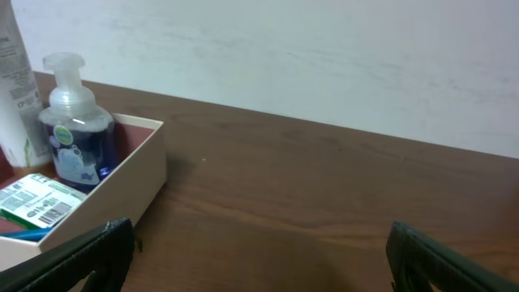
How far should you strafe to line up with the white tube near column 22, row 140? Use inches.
10.8 in left.
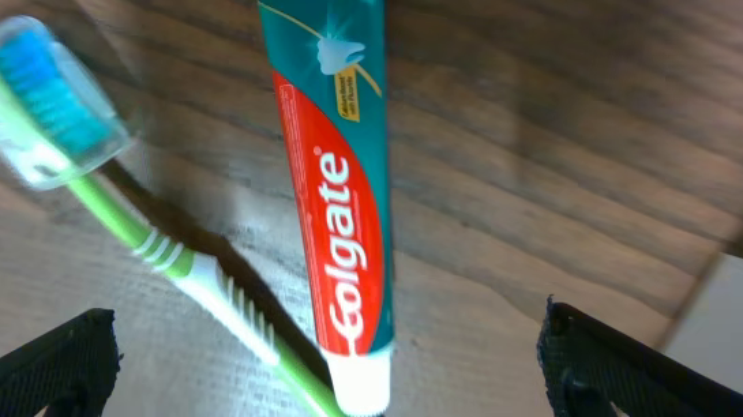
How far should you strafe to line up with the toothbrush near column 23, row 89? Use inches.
2.6 in left.
